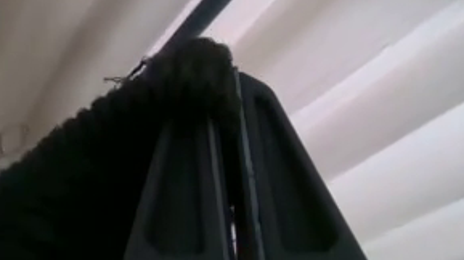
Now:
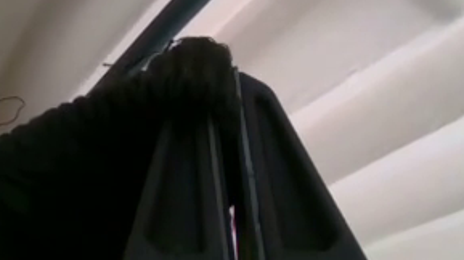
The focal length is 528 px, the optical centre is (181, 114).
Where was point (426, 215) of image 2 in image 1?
[460, 190]
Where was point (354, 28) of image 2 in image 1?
[384, 5]
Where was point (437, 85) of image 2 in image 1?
out of view
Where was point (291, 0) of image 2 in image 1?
out of view
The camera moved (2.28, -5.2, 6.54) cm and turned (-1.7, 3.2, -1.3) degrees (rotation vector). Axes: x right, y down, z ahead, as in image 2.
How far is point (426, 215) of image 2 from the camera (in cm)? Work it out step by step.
In image 1: (460, 190)
Lens distortion: small
Without the rotation = (460, 190) rotated by (1.7, -3.2, 1.3) degrees = (421, 178)
Shift in y = 178 - 215 = -37 px
Pixels from centre = 178 - 114 = 64 px
Depth = (focal length · move down - pixels from centre · move ahead) / shift = (528 · (-5.2) - 64 · 6.54) / (-37) = (-2745.6 - 418.56) / (-37) = -3164.16 / (-37) = 85.5 cm
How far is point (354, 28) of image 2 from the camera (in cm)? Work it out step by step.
In image 1: (384, 5)
Lens distortion: small
Without the rotation = (384, 5) rotated by (1.7, -3.2, 1.3) degrees = (355, -5)
Shift in y = -5 - 28 = -33 px
Pixels from centre = -5 - 114 = -119 px
Depth = (focal length · move down - pixels from centre · move ahead) / shift = (528 · (-5.2) - (-119) · 6.54) / (-33) = (-2745.6 - (-778.26)) / (-33) = -1967.34 / (-33) = 59.6 cm
